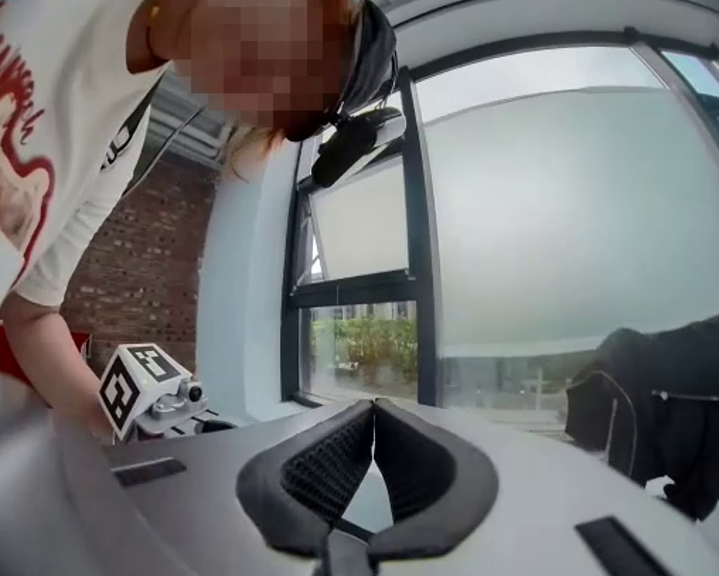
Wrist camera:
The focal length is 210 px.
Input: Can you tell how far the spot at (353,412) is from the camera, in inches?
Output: 3.7 inches
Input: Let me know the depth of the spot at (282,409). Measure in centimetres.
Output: 112.2 centimetres
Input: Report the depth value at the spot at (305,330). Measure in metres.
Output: 1.407 metres
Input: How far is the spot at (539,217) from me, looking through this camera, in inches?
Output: 25.5 inches
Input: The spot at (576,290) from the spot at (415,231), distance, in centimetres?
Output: 68.4 centimetres
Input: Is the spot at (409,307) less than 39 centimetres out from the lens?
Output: No
